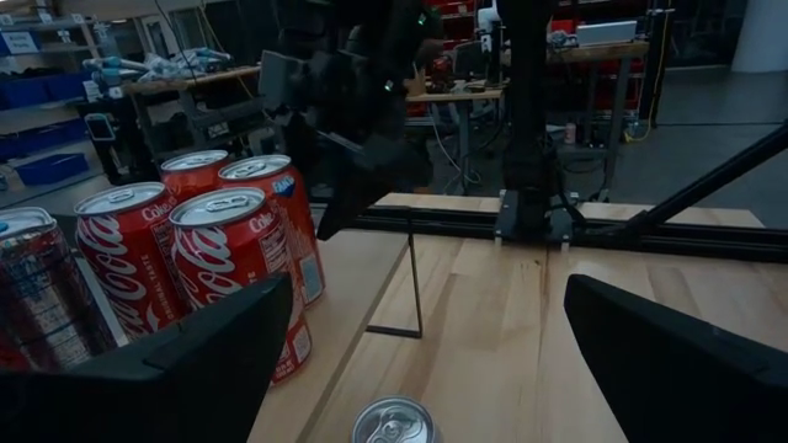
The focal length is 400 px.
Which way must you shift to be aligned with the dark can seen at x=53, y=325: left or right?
Left

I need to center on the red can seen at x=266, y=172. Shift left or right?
Left

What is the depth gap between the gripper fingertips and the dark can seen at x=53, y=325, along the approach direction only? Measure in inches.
About 3.5 inches

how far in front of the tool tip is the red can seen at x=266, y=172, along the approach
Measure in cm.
About 19.1 centimetres

